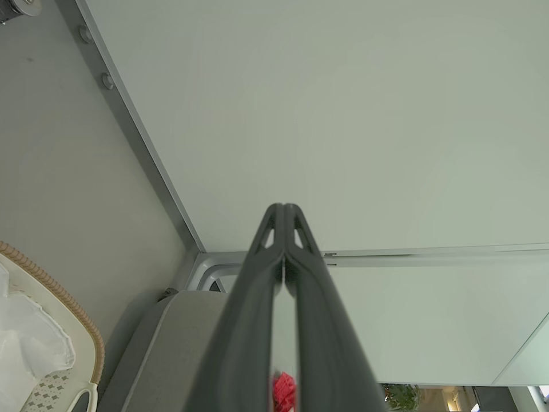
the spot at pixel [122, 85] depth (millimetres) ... 581
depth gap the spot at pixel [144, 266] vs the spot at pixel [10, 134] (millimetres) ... 311
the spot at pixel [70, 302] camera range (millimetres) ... 368
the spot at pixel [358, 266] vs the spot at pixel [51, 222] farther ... spot at pixel [358, 266]
